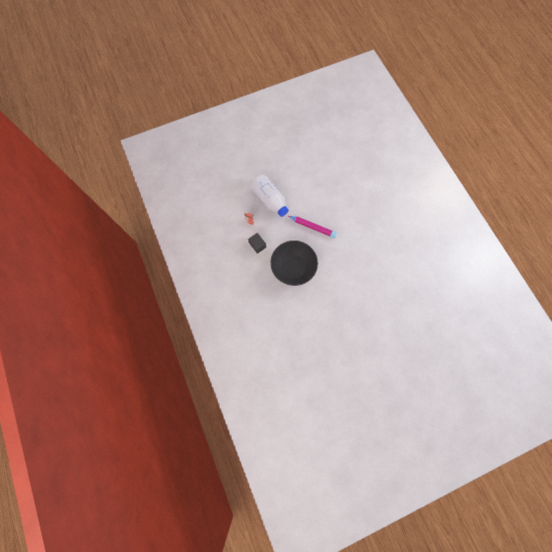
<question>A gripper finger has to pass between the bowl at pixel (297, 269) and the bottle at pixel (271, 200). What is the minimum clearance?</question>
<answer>Roughly 0.080 meters</answer>
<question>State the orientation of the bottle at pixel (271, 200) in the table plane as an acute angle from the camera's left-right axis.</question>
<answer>Roughly 53 deg</answer>
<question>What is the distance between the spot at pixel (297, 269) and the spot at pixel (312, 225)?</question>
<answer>Roughly 0.130 meters</answer>
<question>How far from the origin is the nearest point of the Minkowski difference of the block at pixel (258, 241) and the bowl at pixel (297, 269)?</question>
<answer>Roughly 0.032 meters</answer>
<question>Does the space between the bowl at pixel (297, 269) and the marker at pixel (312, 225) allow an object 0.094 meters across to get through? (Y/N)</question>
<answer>N</answer>
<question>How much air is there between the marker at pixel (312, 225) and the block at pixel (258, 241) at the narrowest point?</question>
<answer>Roughly 0.100 meters</answer>
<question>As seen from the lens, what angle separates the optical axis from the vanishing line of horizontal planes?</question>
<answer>Roughly 74 deg</answer>
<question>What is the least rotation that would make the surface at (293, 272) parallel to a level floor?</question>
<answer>Roughly 2 deg</answer>
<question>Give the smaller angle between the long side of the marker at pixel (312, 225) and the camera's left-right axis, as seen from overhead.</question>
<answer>Roughly 24 deg</answer>
